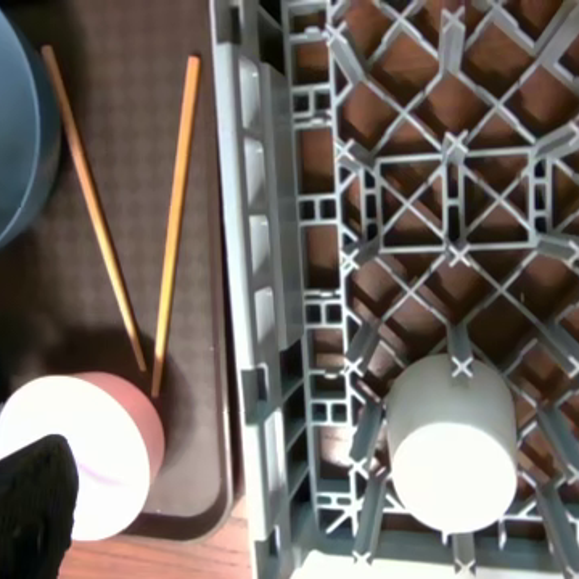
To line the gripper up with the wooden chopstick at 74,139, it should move 18.1 cm to the left and 1.3 cm up.
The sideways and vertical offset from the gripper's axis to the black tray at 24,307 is 23.7 cm to the left and 11.3 cm down.
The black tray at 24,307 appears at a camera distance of 40.6 cm.
